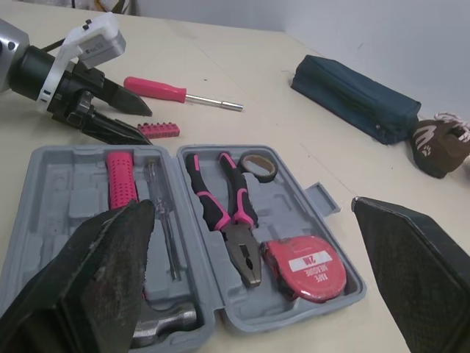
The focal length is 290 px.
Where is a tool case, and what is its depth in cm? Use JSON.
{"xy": [66, 189], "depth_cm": 23.2}
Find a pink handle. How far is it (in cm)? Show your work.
Position in the image: (142, 87)
Edges: (124, 83), (185, 95)
Span in pixels = sqrt((185 - 124)**2 + (95 - 83)**2) = 62 px
True span ~ 8.0 cm
Depth = focal length * true span / span in pixels = 290 * 8.0 / 62 = 37.4 cm
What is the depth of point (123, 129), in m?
0.29
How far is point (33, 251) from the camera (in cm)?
18.6
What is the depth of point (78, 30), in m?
0.26
